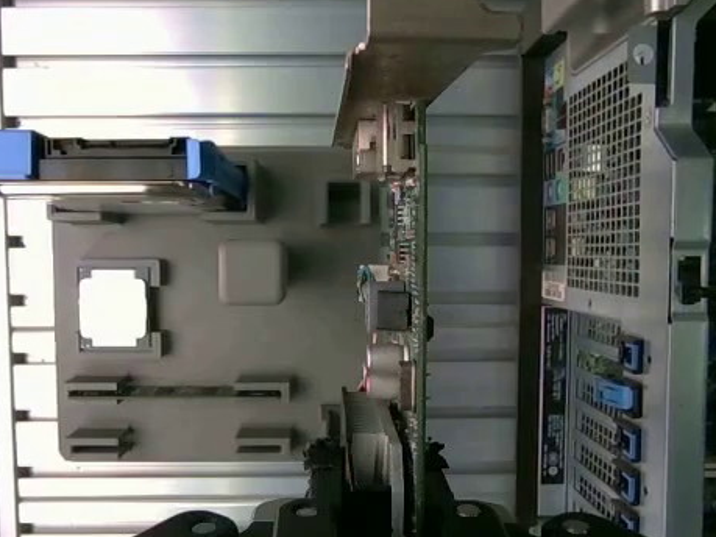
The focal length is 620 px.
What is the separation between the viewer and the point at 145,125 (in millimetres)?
410

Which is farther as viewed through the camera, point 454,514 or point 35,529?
point 35,529

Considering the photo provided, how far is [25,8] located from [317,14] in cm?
19.6

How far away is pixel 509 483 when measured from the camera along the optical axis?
42.4 centimetres

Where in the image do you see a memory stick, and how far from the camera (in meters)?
(178, 389), 0.401 meters

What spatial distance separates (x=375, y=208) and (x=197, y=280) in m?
0.128

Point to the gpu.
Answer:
(400, 311)

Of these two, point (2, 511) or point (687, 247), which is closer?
point (687, 247)

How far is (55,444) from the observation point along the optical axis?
41.6cm

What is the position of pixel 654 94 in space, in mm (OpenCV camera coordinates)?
(127, -75, 268)

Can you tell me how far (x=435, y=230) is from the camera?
1.371 ft

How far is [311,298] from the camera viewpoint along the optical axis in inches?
16.26

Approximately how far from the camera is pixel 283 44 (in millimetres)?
411

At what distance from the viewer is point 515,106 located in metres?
0.414

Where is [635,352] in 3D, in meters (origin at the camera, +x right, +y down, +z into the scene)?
(0.125, 0.038, 0.277)

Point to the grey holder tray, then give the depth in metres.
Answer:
(248, 280), 0.270 metres

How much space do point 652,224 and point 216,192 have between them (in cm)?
19.6

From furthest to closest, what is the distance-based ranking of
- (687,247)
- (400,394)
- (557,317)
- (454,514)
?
(557,317)
(687,247)
(400,394)
(454,514)

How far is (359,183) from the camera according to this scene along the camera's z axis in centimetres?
37.9

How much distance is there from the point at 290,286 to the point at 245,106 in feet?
0.406
